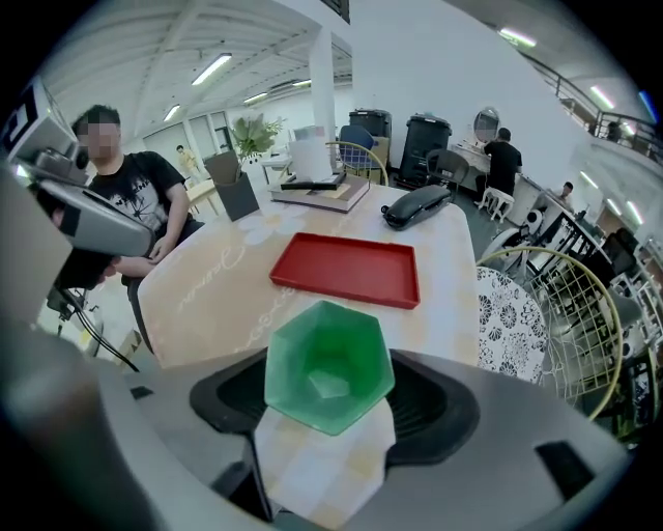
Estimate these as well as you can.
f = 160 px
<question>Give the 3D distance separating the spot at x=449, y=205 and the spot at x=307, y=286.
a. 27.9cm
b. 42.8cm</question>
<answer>b</answer>
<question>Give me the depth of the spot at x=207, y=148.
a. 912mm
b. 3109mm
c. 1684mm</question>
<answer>b</answer>
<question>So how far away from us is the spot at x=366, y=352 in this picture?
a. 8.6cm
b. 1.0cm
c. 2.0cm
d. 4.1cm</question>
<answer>a</answer>
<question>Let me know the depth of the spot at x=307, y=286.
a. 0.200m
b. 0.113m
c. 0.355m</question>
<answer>a</answer>
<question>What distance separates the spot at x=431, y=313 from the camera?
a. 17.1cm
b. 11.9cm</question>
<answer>a</answer>
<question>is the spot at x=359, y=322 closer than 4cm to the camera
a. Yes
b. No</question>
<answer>b</answer>
